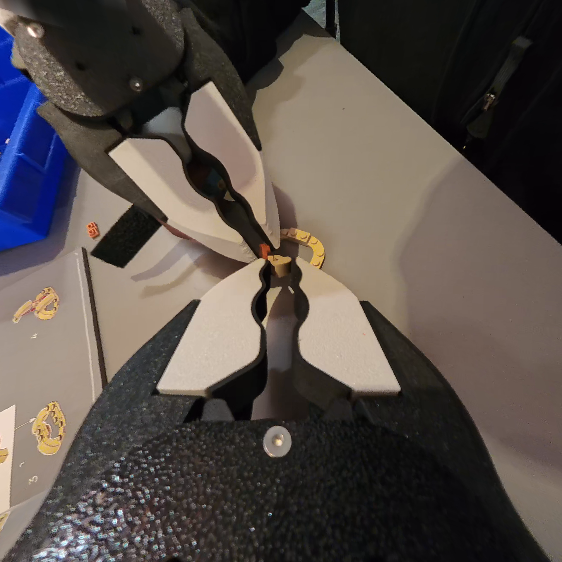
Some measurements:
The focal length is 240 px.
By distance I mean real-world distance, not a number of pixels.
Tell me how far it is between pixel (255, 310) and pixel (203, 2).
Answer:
280 mm
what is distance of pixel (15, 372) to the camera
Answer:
181 mm
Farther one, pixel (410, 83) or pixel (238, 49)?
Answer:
pixel (238, 49)
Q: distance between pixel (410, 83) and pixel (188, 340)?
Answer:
264 mm
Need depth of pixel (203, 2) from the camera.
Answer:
203 mm
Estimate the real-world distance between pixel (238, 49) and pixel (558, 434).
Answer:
377 mm
